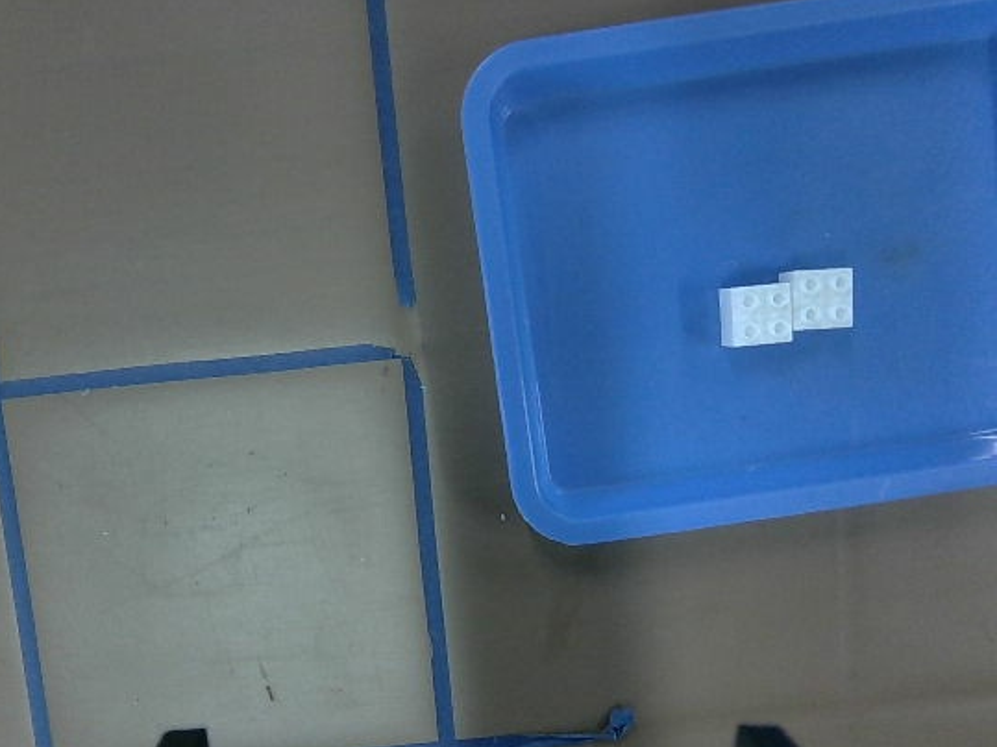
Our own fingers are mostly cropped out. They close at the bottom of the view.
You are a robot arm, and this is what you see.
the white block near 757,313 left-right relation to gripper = right
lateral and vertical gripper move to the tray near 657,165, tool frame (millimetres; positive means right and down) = [+121, -166]
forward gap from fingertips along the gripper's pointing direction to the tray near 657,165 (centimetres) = 33
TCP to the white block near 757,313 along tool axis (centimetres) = 31
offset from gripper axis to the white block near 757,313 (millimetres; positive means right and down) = [+172, -85]
